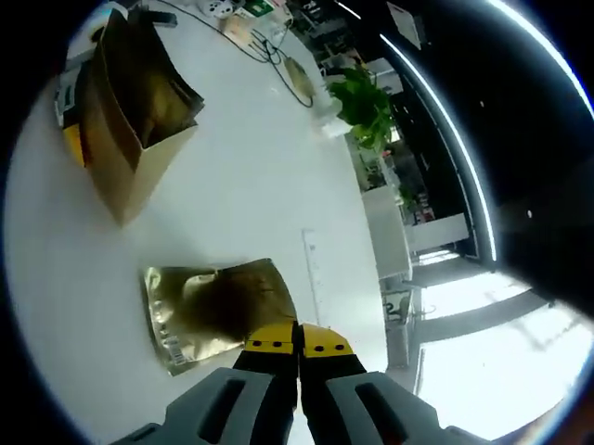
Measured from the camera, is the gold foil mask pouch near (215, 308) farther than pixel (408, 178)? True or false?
False.
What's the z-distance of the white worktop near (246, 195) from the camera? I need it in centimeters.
Approx. 31.6 cm.
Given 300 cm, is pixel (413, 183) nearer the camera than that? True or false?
False.
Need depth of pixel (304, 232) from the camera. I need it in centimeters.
Approx. 44.1 cm.
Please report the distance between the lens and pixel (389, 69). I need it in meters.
Approx. 3.439 m.
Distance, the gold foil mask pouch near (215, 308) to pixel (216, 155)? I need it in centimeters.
Approx. 22.5 cm.
